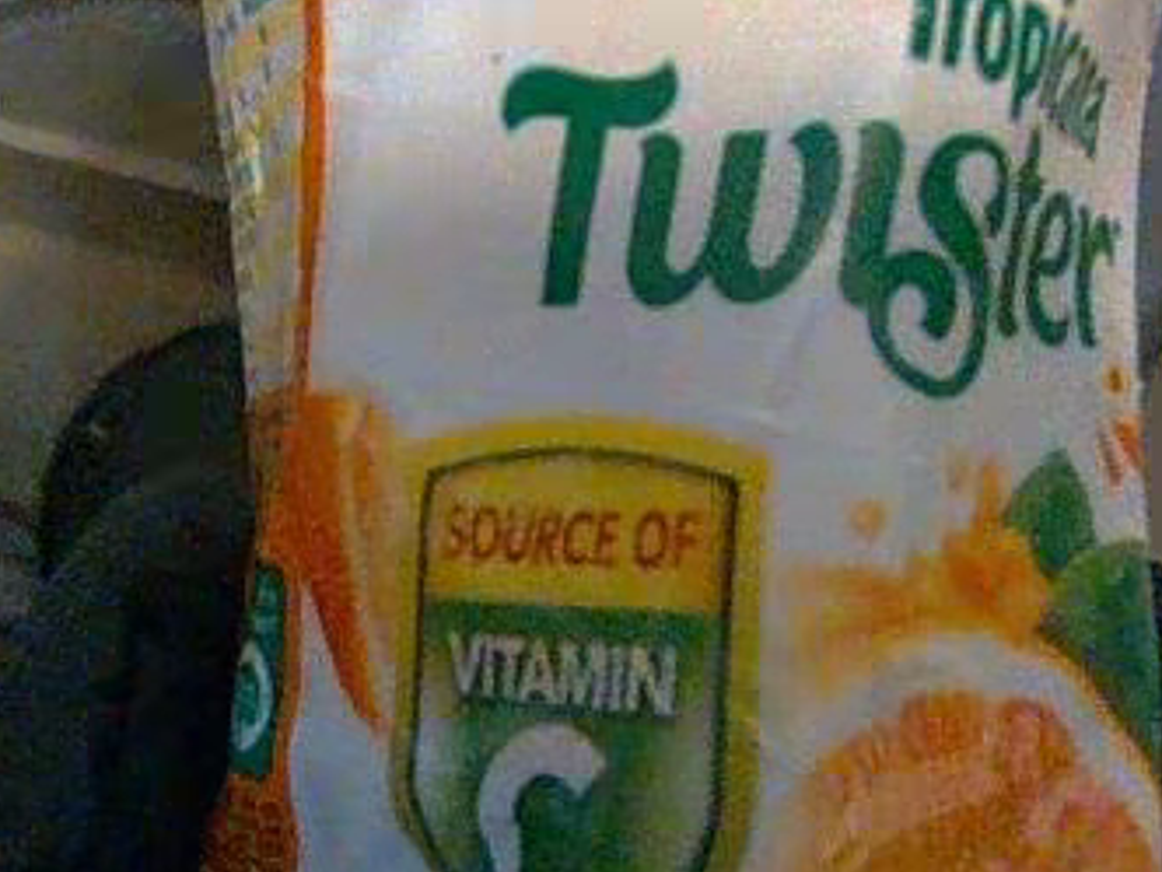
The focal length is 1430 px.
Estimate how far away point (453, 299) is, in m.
0.061
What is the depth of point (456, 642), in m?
0.060
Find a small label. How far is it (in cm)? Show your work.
Pixel: (575, 719)
Opposite edges: (400, 736), (739, 755)
Size in pixels = sqrt((739 - 400)^2 + (755 - 736)^2) = 340 px
Physical size ≈ 1.4 cm
Depth = focal length * physical size / size in pixels = 1430 * 1.4 / 340 = 5.9 cm
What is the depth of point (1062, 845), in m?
0.060
